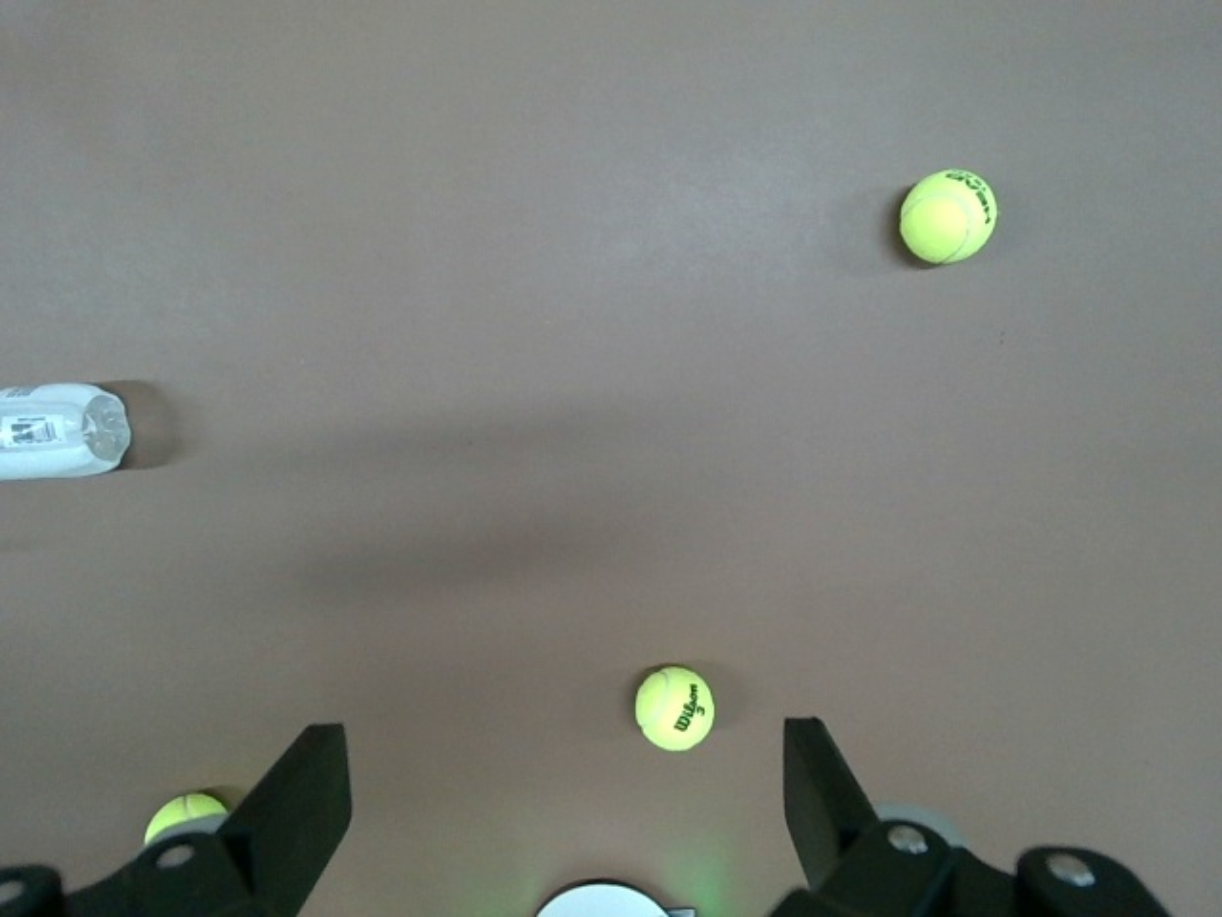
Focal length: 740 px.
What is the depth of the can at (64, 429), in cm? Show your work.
Physical span ≈ 7.2 cm
Endpoints: (63, 385), (67, 476)
Span in pixels = sqrt((67 - 63)^2 + (476 - 385)^2) = 91 px
Distance = focal length * physical span / span in pixels = 740 * 7.2 / 91 = 58.5 cm
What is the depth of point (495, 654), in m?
0.67
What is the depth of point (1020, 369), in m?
0.61
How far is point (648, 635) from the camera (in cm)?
66.2
